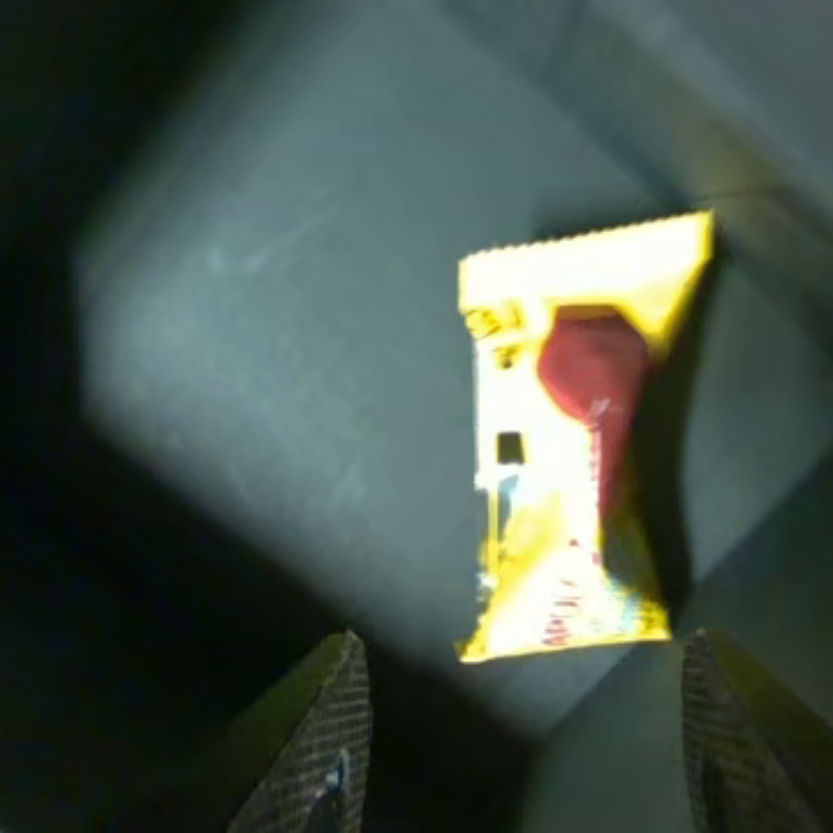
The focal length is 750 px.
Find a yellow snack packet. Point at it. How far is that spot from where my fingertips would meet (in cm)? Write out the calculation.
Where the fingertips would meet: pixel (514, 688), depth ≈ 9.5 cm
Yellow snack packet: pixel (572, 301), depth ≈ 17.1 cm
Ahead = object depth − fingertip depth = 17.1 − 9.5 = 7.6 cm
Right of the fingertips ≈ 1.3 cm
Down from the fingertips ≈ -6.0 cm
Straight-line distance = √(ahead² + right² + down²) = √(7.6² + 1.3² + (-6.0)²) = 9.8 cm
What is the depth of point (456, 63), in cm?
17.6
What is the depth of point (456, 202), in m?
0.184
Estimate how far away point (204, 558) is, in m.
0.209
